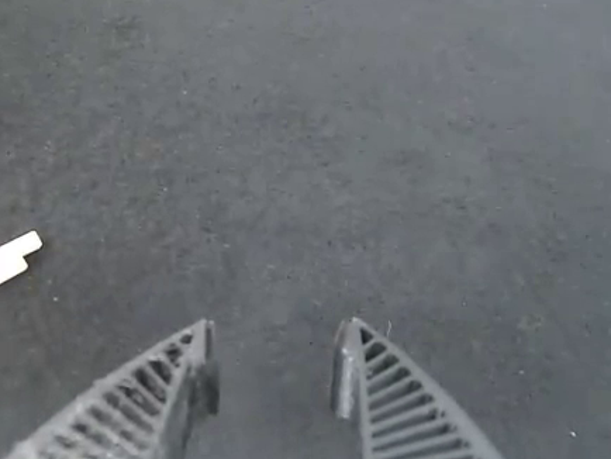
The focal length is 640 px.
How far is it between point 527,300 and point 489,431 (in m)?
0.043

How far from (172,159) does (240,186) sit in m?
0.026

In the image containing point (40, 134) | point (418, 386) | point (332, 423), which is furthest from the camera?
point (40, 134)

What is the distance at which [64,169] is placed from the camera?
0.217 metres

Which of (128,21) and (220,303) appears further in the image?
(128,21)

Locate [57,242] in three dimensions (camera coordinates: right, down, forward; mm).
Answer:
(-81, 4, 203)

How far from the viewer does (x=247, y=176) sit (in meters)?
0.219

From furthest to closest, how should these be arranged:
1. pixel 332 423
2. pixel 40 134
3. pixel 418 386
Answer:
1. pixel 40 134
2. pixel 332 423
3. pixel 418 386

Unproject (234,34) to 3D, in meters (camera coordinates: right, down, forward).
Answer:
(-0.028, -0.077, 0.253)

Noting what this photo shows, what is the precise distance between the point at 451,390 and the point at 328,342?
0.037 metres

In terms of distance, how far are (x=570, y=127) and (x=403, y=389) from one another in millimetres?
155

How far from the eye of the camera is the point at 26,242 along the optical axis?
7.91 inches

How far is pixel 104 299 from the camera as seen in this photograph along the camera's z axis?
19.4 cm

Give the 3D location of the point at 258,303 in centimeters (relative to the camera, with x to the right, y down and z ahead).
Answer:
(-1.4, 2.3, 19.5)

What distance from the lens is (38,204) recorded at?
8.27 inches

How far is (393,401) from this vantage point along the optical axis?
0.374 feet

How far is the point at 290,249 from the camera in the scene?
0.674 ft

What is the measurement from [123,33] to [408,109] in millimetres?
116

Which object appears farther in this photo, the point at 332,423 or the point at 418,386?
the point at 332,423

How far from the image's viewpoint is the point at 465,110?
23.7 centimetres

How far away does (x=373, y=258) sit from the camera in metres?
0.205

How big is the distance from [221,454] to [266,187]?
0.289 ft

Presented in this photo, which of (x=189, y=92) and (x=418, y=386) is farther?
(x=189, y=92)
